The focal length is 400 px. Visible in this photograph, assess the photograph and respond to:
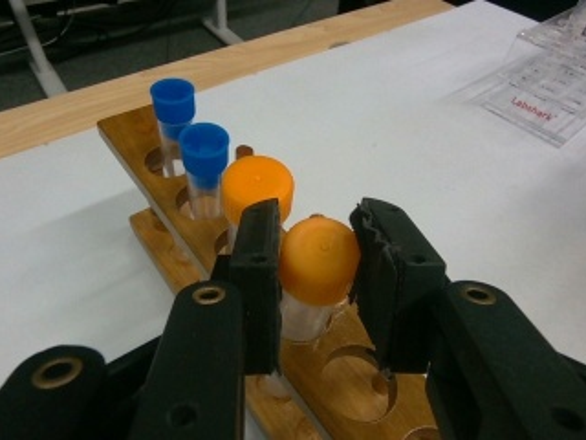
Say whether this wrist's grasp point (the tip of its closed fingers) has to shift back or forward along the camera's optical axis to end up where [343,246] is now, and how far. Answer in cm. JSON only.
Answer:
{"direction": "back", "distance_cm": 2.7}

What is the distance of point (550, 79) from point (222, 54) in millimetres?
332

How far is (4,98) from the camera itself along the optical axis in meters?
1.356

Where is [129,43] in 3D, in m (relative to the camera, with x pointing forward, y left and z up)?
(1.674, 0.701, 0.755)

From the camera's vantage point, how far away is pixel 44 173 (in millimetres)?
282

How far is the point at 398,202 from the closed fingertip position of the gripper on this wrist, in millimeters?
194

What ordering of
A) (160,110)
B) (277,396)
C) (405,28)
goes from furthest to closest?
(405,28) > (277,396) > (160,110)

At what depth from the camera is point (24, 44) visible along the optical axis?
1.575 m

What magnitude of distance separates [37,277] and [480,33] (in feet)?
1.789

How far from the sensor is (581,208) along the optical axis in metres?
0.305

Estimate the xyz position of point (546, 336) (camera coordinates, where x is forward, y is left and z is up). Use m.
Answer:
(0.230, -0.145, -0.067)

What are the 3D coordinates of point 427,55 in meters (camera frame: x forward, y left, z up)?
(0.451, -0.151, 0.185)

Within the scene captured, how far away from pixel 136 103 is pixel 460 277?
324 millimetres

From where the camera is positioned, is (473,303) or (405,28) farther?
(405,28)

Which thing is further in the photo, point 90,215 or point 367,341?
point 90,215

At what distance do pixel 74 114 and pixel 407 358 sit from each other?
15.07 inches

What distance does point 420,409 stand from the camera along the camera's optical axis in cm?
11.4

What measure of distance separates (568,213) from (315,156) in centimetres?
19.3

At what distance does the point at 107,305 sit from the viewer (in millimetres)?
219

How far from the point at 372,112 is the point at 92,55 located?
1.612m

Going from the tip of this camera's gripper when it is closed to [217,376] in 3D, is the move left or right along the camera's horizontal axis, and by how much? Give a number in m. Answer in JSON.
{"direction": "left", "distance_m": 0.016}

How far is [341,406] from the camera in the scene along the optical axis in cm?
11.3

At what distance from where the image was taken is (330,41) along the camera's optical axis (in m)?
0.501

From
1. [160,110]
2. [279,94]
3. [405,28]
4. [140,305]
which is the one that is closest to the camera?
[160,110]

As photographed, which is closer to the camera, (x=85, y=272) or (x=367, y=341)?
(x=367, y=341)

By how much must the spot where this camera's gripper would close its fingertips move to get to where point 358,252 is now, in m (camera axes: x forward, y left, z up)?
(-0.024, -0.008, 0.001)

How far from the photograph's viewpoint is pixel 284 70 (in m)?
0.403
